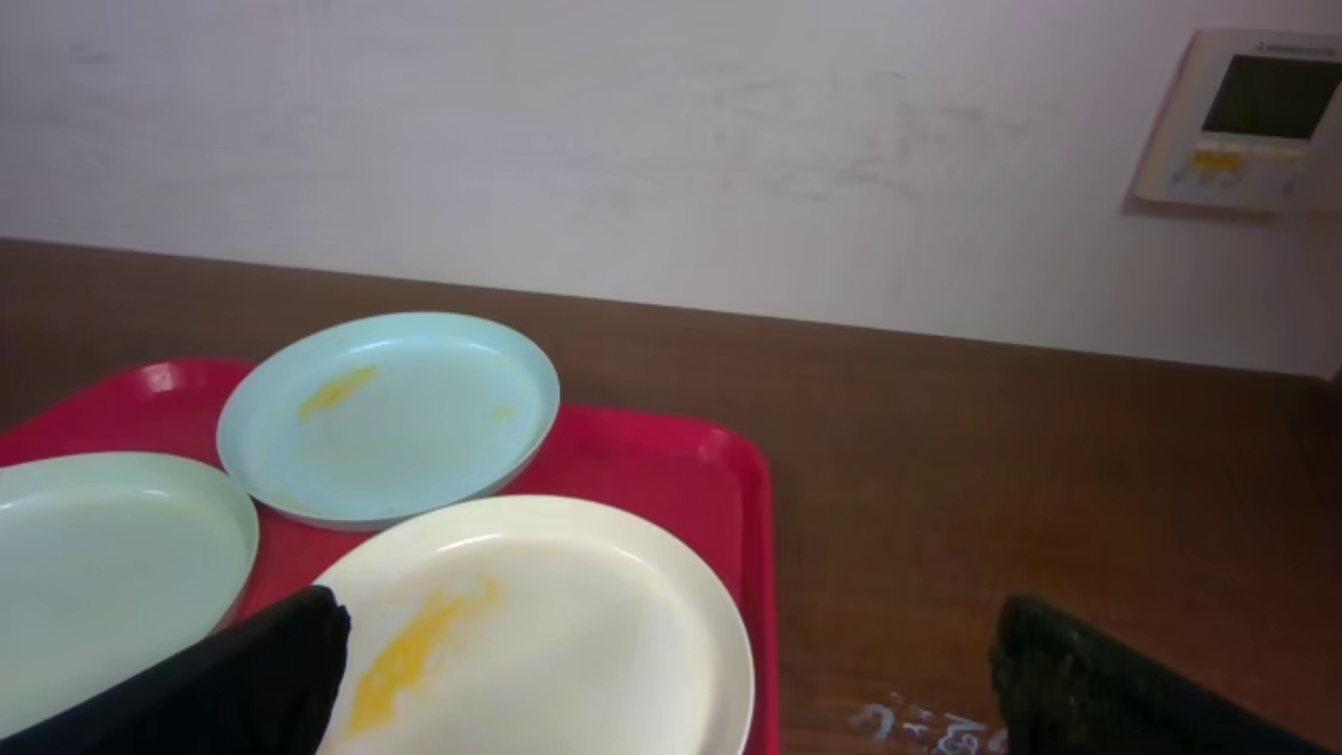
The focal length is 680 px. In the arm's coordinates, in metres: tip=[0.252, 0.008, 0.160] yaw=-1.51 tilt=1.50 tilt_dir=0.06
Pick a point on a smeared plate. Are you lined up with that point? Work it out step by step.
Smeared plate: at (548, 638)
Going straight down, the gripper lands: below the picture
Gap right in the picture ≈ -0.040 m
Gap up in the picture ≈ 0.137 m
Picture right, in the arm's axes = (cos(yaw), sin(yaw)) = (cos(-1.51), sin(-1.51)) = (0.061, -0.998)
Picture up, in the arm's axes = (-sin(yaw), cos(yaw)) = (0.998, 0.061)
Move = gap right × picture right + gap up × picture up = -0.040 × (0.061, -0.998) + 0.137 × (0.998, 0.061) = (0.134, 0.048) m
Target = tip + move = (0.252, 0.008) + (0.134, 0.048) = (0.386, 0.056) m
Distance to move = √(0.134² + 0.048²) = 0.142 m
Lined up (within 0.02 m)? 0.142 ≥ 0.02, so no
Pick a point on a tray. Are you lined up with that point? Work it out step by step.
Tray: at (667, 468)
Going straight down, the gripper lands: below the picture
Gap right in the picture ≈ 0.011 m
Gap up in the picture ≈ 0.269 m
Picture right, in the arm's axes = (cos(yaw), sin(yaw)) = (cos(-1.51), sin(-1.51)) = (0.061, -0.998)
Picture up, in the arm's axes = (-sin(yaw), cos(yaw)) = (0.998, 0.061)
Move = gap right × picture right + gap up × picture up = 0.011 × (0.061, -0.998) + 0.269 × (0.998, 0.061) = (0.269, 0.005) m
Target = tip + move = (0.252, 0.008) + (0.269, 0.005) = (0.521, 0.013) m
Distance to move = √(0.269² + 0.005²) = 0.269 m
Lined up (within 0.02 m)? 0.269 ≥ 0.02, so no
